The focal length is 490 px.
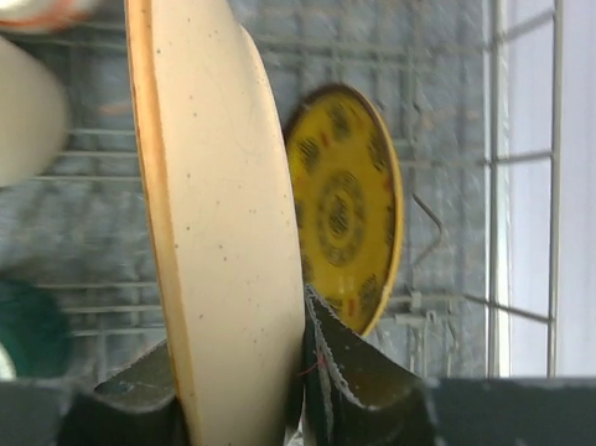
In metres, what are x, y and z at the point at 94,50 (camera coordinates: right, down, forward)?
(-0.134, -0.114, 0.312)

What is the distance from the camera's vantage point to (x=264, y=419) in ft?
0.289

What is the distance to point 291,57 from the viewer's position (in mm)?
349

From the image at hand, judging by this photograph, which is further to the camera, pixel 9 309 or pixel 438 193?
pixel 438 193

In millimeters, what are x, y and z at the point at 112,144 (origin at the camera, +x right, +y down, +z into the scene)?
(-124, -52, 316)

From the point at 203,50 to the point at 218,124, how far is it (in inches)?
0.50

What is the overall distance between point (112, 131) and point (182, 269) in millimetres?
278

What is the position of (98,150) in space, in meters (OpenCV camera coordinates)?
(-0.132, -0.048, 0.313)

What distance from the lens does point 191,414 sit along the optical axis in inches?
2.71

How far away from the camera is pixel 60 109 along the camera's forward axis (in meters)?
0.286

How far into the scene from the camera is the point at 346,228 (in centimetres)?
27.5

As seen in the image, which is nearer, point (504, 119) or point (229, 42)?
point (229, 42)

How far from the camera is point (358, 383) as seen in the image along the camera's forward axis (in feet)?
0.246

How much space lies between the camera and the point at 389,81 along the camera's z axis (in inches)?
14.60

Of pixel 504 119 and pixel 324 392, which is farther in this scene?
pixel 504 119

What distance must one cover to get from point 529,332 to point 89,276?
1.117 ft

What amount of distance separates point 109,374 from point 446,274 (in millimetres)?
260

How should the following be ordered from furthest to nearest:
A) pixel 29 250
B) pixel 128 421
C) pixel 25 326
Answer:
pixel 29 250, pixel 25 326, pixel 128 421

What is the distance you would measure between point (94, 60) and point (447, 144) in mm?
266

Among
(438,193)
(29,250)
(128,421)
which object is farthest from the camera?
(438,193)

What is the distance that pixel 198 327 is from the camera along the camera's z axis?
0.227 ft

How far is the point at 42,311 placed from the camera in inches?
10.82
